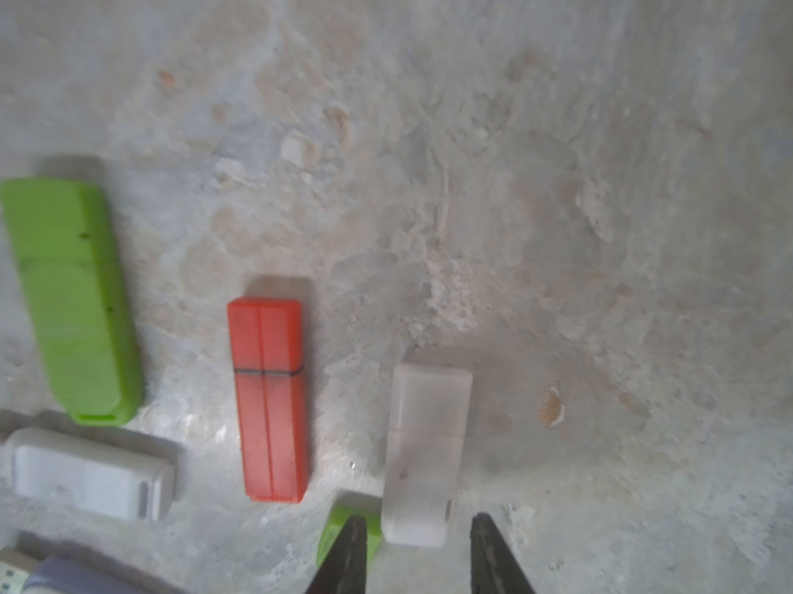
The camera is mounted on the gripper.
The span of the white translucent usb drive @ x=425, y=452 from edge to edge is 2.1 cm.
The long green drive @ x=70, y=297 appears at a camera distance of 8.9 cm.
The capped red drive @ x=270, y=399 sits 9.6 cm from the camera.
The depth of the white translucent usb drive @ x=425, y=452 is 10.2 cm.
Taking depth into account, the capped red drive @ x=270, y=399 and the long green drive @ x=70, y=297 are 5.3 cm apart.
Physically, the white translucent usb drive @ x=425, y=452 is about 5.2 cm in length.
